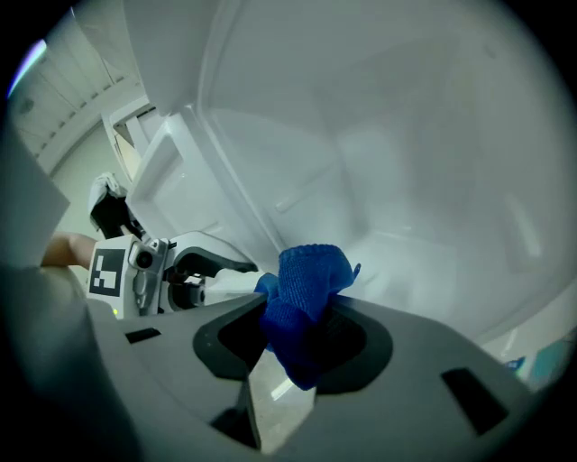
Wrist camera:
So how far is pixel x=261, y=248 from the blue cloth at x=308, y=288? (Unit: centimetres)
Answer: around 13.7 centimetres
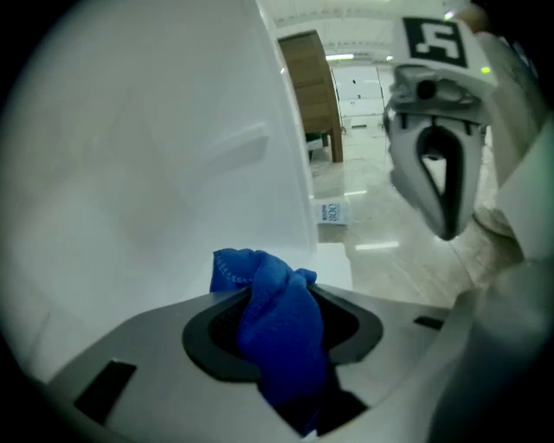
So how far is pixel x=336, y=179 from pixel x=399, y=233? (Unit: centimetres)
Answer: around 34.3 centimetres
